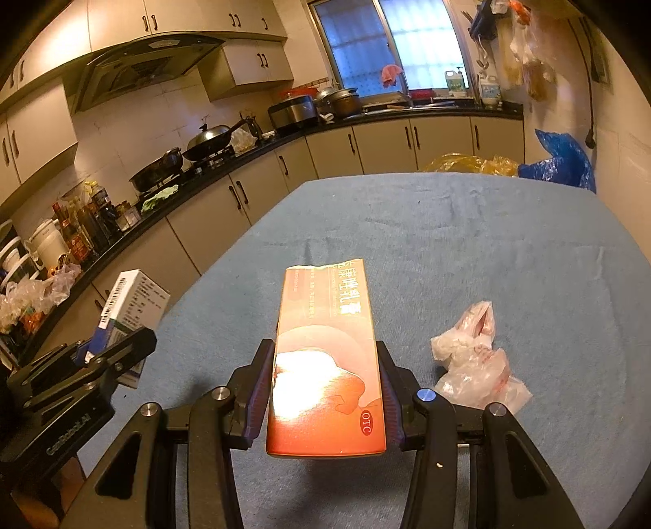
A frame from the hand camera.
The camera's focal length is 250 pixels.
Prompt: Determine whether the orange medicine box seen at <325, 358> is located at a distance greater than 2in from the camera. (yes/no)
Response: Yes

Prompt: depth from camera for the spot at <528, 301>
Response: 6.6in

Prompt: Please tell me the depth of the spot at <499, 262> as seen from the camera.
Response: 8.4in

Prompt: depth from camera for the spot at <334, 187>
Response: 19.6in

Prompt: distance the spot at <289, 261> and the spot at <499, 262>
Response: 10.0in

Prompt: If I'm looking through this camera, how far away is the spot at <248, 405>?
Response: 2.9in

Prompt: Depth check: which is nearer the camera, the spot at <515, 355> or the spot at <289, 261>?
Response: The spot at <515, 355>

Prompt: What depth would a depth sensor at the camera report for the spot at <198, 149>?
Response: 44.9in

